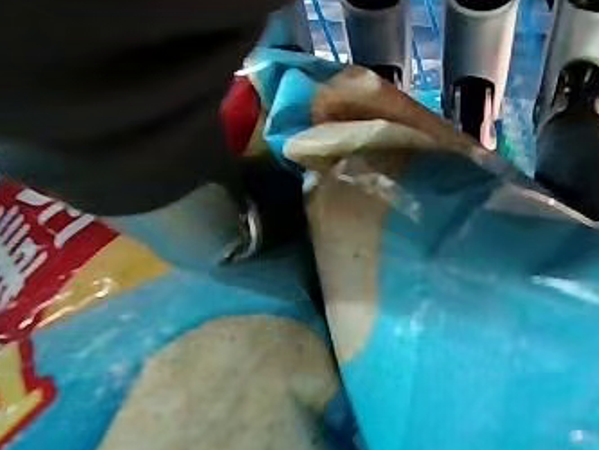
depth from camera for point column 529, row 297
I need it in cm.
about 6 centimetres
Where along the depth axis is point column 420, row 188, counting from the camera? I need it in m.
about 0.08 metres
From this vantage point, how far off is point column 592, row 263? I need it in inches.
about 2 inches
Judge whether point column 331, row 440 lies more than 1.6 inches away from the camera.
yes
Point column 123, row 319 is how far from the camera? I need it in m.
about 0.09 metres
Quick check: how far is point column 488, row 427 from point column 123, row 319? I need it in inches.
about 2 inches
